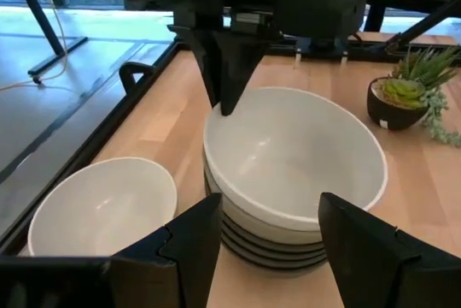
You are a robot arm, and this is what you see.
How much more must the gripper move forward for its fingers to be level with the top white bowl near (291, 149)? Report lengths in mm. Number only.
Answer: 183
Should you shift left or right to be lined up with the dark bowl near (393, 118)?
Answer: right
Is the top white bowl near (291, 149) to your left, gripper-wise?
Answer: no
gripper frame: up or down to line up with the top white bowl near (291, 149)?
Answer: down
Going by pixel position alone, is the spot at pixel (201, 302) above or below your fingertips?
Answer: below
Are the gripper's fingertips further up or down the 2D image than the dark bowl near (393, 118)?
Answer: down
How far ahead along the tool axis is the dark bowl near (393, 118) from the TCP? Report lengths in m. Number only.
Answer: 0.351
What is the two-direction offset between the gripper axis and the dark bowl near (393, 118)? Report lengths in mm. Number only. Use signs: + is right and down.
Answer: [229, 39]
